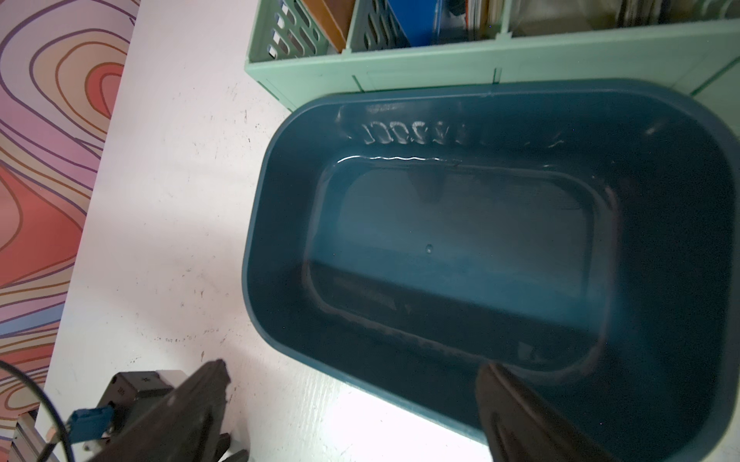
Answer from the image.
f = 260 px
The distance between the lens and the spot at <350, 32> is 15.0 cm.
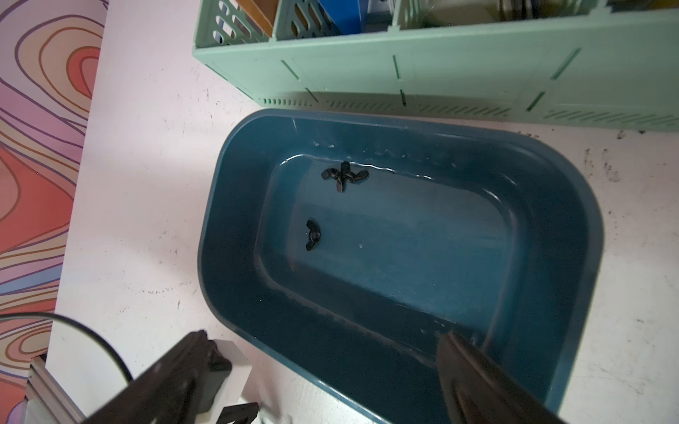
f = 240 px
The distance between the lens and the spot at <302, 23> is 18.5 cm.
